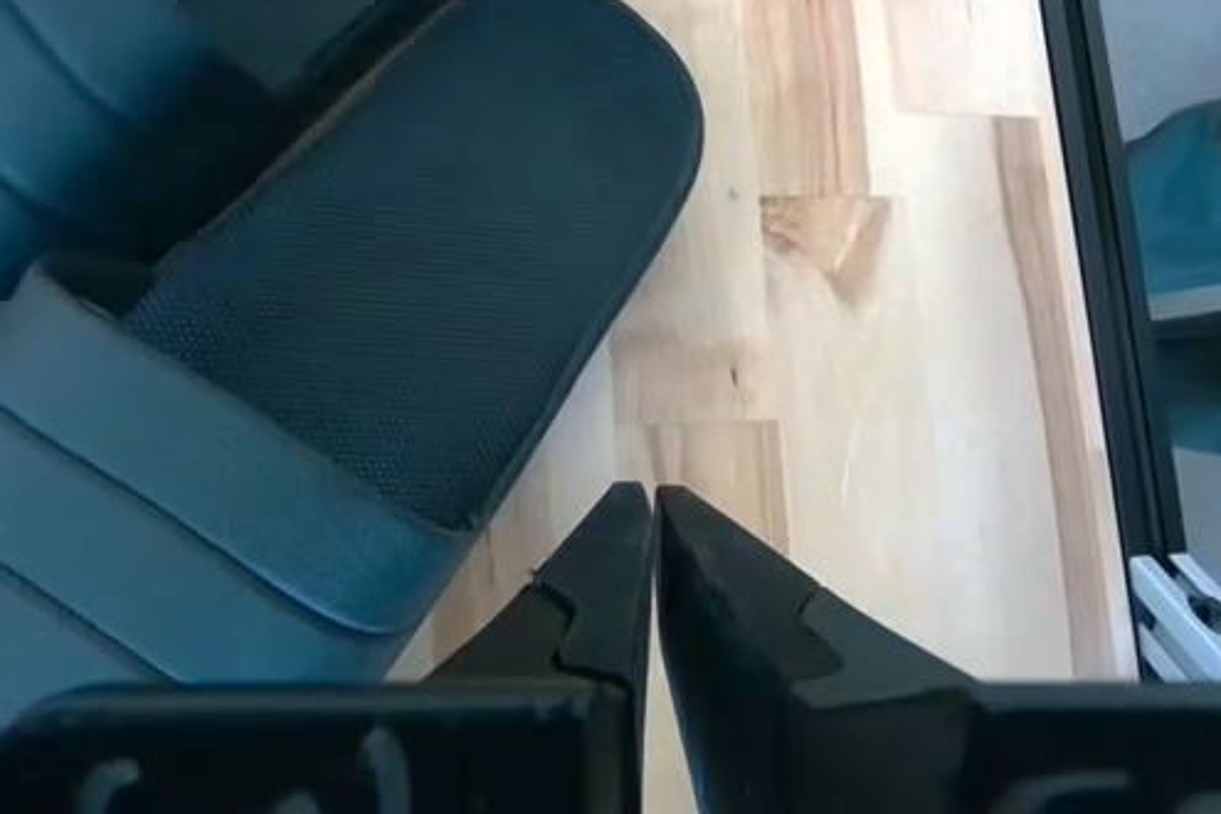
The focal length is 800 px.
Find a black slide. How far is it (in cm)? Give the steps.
Position in the image: (235, 432)
Edge pixels: (21, 291), (454, 566)
Size in the image = √((454 − 21)² + (566 − 291)²) = 513 px
True size ≈ 8.5 cm
Distance = focal length × true size ÷ size in the image = 800 × 8.5 ÷ 513 = 13.3 cm
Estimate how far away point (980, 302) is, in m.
0.240
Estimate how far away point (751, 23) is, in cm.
24.0
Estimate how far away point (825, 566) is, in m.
0.222
